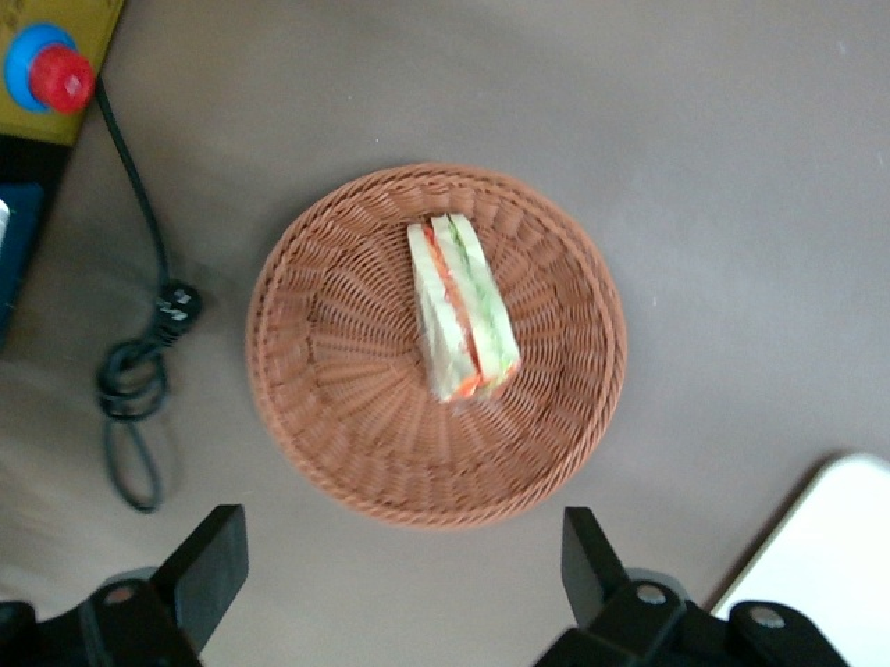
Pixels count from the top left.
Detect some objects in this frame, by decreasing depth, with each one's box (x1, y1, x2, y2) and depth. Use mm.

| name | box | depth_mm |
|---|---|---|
| white tablet | [713, 454, 890, 667] | 506 |
| black power cable | [96, 79, 202, 513] | 477 |
| brown wicker basket | [246, 164, 626, 528] | 464 |
| red emergency stop button | [28, 44, 95, 114] | 361 |
| wrapped sandwich | [407, 214, 520, 402] | 348 |

